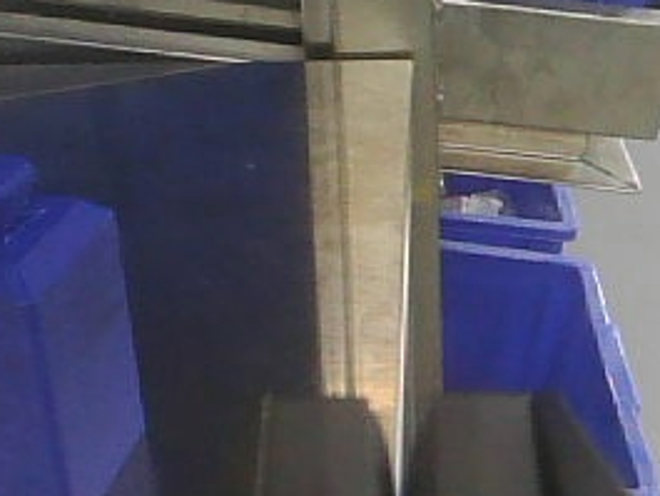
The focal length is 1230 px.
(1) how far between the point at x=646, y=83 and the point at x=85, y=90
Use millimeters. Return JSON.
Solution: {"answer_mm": 279}
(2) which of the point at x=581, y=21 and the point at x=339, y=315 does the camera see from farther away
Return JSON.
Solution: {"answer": "point at x=581, y=21"}
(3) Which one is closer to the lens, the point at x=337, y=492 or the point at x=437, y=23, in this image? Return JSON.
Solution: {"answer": "point at x=337, y=492"}
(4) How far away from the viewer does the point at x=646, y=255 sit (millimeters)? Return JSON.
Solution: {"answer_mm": 1879}
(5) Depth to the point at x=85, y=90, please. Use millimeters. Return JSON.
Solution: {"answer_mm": 557}
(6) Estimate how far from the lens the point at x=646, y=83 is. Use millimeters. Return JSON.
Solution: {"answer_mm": 620}
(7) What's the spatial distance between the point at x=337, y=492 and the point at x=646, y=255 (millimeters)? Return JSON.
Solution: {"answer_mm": 1845}
